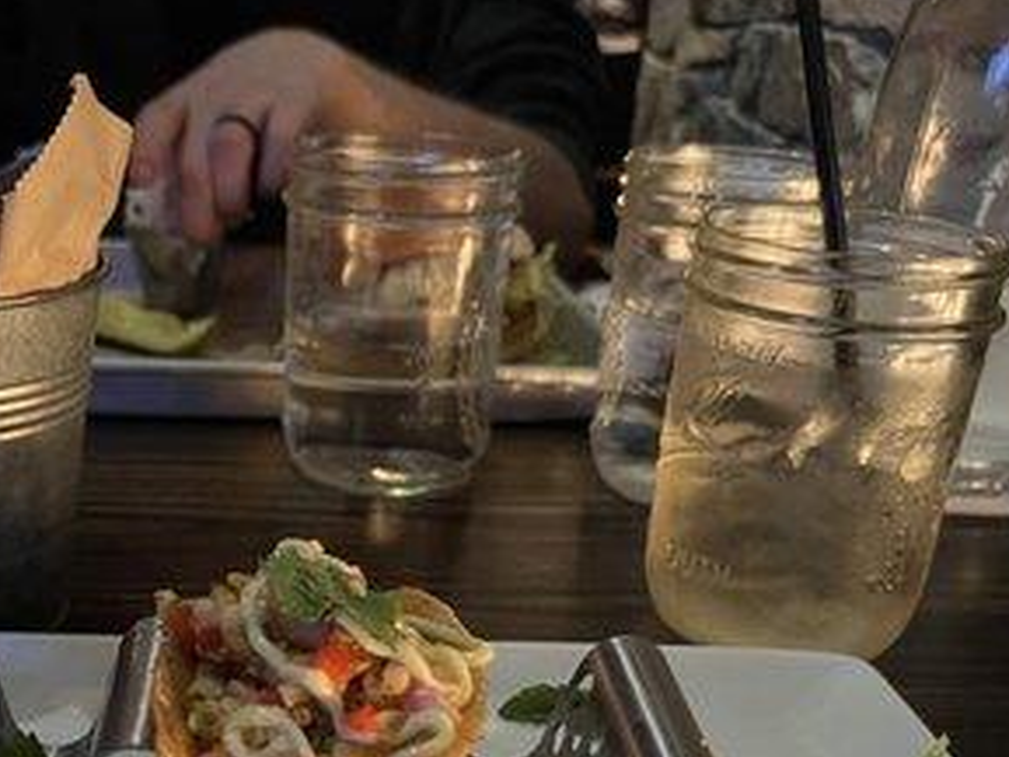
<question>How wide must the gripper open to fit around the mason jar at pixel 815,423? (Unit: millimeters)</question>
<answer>about 80 mm</answer>
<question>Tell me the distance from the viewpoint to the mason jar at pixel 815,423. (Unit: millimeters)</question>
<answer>about 611 mm</answer>
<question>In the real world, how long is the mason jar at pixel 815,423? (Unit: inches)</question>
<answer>about 4.8 in</answer>
